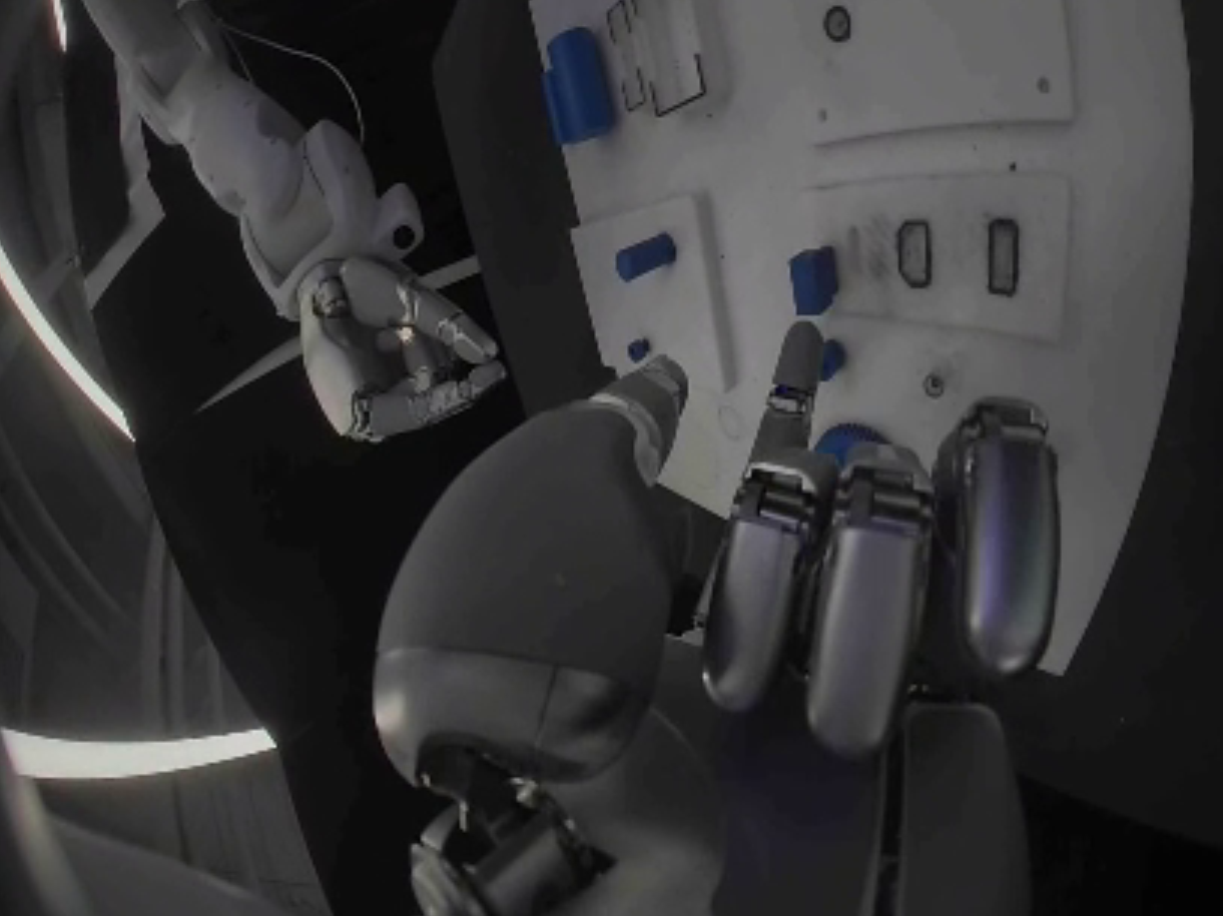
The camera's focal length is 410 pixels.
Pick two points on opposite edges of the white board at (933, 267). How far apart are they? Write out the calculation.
Physical size ≈ 4.5 cm
Endpoints: (930, 321), (939, 178)
Apparent size = sqrt((939 - 930)^2 + (321 - 178)^2) = 143 px
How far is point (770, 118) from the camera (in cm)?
17.0
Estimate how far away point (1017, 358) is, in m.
0.126
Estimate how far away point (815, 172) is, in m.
0.166
